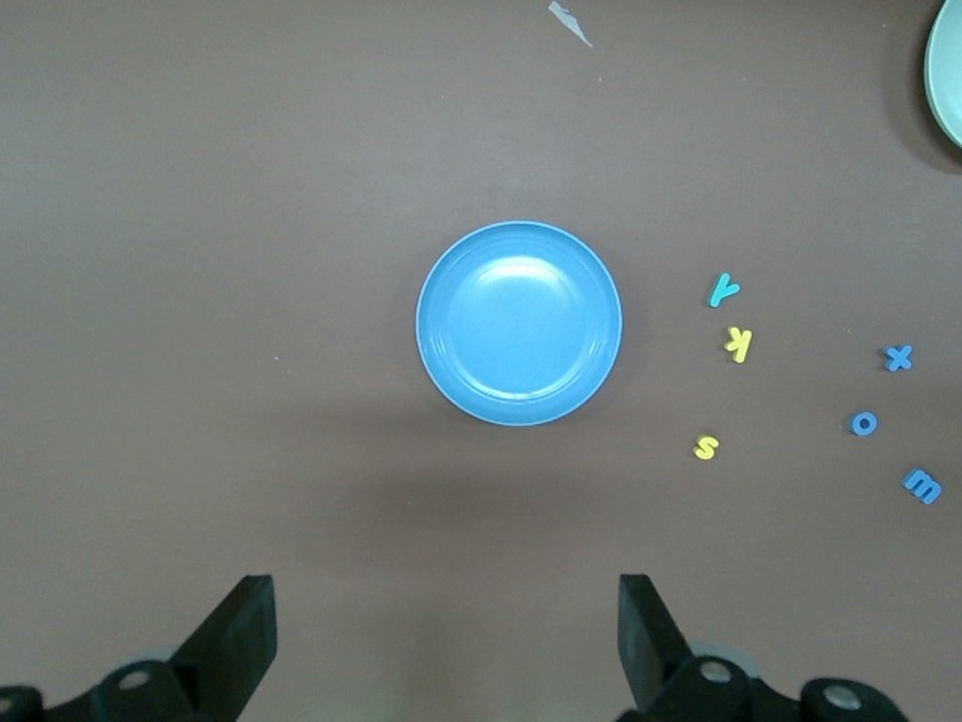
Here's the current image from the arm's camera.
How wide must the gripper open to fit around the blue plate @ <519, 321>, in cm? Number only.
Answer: 19.9
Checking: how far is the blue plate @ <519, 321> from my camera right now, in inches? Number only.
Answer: 22.7
